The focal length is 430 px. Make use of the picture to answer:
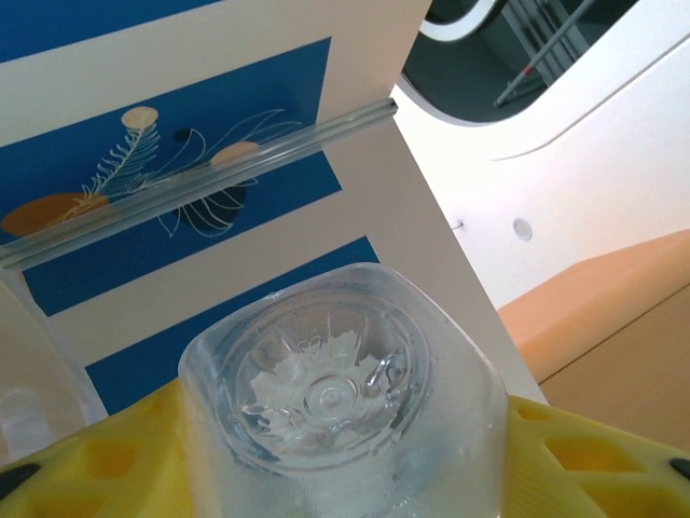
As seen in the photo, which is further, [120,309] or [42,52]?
[120,309]

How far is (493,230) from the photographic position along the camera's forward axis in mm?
2509

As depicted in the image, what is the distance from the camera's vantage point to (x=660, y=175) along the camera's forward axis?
1.546 m

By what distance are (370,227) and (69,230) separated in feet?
1.882

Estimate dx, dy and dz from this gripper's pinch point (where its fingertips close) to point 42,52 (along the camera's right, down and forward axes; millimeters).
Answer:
(-316, -249, 343)

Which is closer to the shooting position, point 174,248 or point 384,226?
point 174,248

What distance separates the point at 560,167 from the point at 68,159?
1931 millimetres

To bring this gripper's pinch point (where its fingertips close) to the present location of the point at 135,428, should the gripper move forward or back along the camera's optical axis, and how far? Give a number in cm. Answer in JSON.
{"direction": "back", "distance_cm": 2.1}

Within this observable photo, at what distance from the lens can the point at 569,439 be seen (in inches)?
2.74

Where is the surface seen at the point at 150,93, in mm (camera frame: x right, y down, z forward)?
(-262, -222, 565)

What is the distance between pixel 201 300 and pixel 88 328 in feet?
0.659

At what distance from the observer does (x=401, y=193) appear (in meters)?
0.930

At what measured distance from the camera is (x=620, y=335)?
1161 millimetres

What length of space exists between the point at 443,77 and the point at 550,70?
58.8 centimetres

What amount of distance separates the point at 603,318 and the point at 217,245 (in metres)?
1.063

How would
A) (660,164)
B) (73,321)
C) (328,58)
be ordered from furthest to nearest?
(660,164), (73,321), (328,58)

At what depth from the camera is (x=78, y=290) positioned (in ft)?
2.537

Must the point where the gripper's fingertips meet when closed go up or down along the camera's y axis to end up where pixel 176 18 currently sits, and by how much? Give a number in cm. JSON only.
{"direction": "up", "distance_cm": 30.7}

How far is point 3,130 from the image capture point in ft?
1.653

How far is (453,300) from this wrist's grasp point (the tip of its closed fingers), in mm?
847

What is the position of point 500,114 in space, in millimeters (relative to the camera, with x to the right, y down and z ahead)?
(868, -802, 2360)

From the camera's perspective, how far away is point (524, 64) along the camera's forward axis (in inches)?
85.07

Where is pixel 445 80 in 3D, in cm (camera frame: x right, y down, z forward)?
(57.8, -102.6, 243.5)

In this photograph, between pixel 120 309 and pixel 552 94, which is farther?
pixel 552 94

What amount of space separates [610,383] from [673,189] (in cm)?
86.6

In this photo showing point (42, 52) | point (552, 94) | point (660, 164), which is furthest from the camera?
point (552, 94)

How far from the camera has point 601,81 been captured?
5.233 ft
